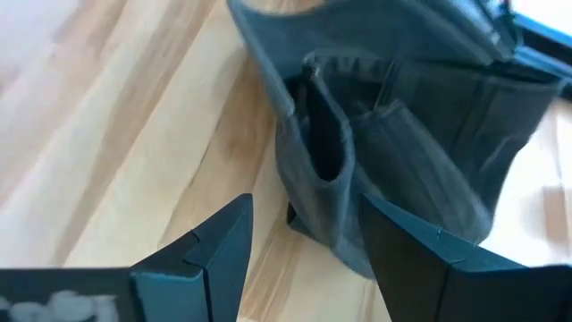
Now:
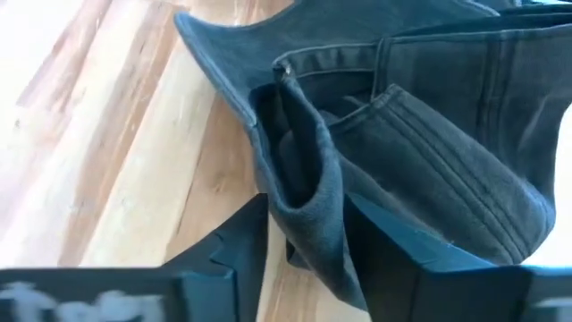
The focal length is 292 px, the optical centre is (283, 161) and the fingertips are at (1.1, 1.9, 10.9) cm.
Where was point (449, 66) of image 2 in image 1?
[442, 96]
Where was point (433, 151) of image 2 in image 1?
[416, 161]
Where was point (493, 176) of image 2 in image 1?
[455, 190]
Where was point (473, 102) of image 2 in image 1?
[453, 129]
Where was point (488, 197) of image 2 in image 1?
[447, 205]
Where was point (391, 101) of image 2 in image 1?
[392, 114]
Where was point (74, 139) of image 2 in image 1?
[105, 87]
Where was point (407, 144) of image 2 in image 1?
[398, 151]
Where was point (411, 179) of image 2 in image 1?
[394, 179]
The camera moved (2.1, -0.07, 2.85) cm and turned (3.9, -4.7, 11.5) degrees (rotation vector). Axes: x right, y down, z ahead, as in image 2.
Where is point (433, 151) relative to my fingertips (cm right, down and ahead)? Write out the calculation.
Same point in image 1: (416, 161)
Lens distortion: small, but the shift is too small to rely on once the turn is undone
Depth by eye ≈ 14.0 cm
Right of the camera = (x - centre x) × depth / focal length = (433 - 283) × 14.0 / 292 = 7.2 cm
Down from the camera = (y - centre y) × depth / focal length = (151 - 161) × 14.0 / 292 = -0.5 cm
From the fingertips = (right, down, depth) - fingertips = (7.2, -0.5, 14.0) - (1.1, 1.9, 10.9) = (6.1, -2.4, 3.1) cm
Would the fingertips close on that exact spot? no
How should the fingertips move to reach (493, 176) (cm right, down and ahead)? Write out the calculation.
Same point in image 1: (455, 190)
Lens distortion: small
Without the rotation = (455, 190) rotated by (-3.9, 4.7, -11.5) degrees = (494, 173)
Shift in y = 173 - 176 = -3 px, too small to triangulate
Depth by eye ≈ 13.8 cm
Right of the camera ≈ 10.1 cm
Down from the camera ≈ 0.7 cm
From the fingertips = (right, down, depth) - fingertips = (10.1, 0.7, 13.8) - (1.1, 1.9, 10.9) = (9.0, -1.2, 2.9) cm
Would the fingertips close on that exact spot? no
